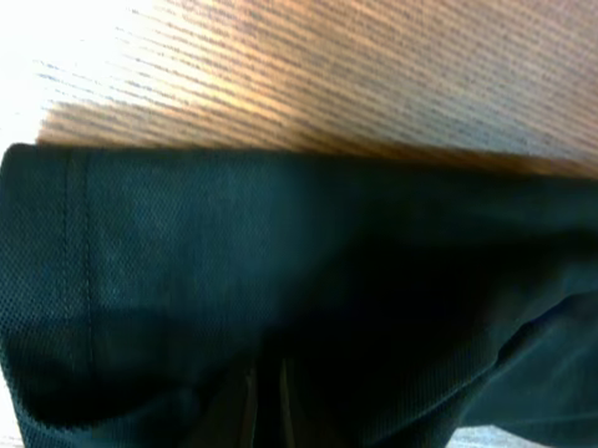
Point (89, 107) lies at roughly 10.2cm from the camera.
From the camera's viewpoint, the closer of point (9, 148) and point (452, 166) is point (9, 148).
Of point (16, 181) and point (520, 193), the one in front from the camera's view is point (16, 181).
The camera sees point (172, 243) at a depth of 10.8cm.
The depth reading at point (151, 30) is 9.7cm.
